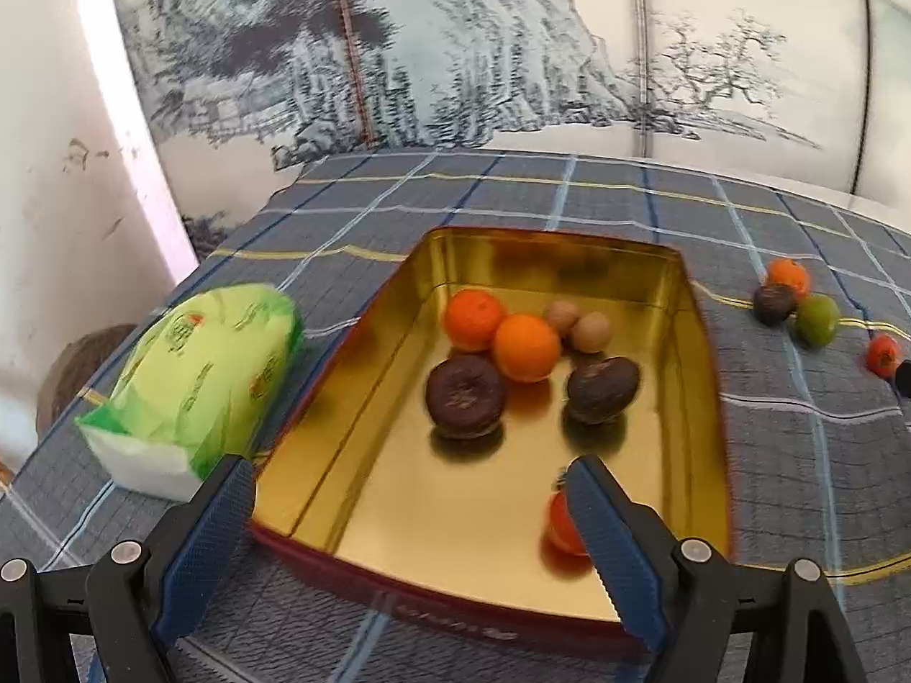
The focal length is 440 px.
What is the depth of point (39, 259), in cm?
63.4
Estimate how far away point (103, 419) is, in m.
0.185
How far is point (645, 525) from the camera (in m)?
0.076
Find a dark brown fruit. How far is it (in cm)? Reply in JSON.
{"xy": [463, 388], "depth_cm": 21.3}
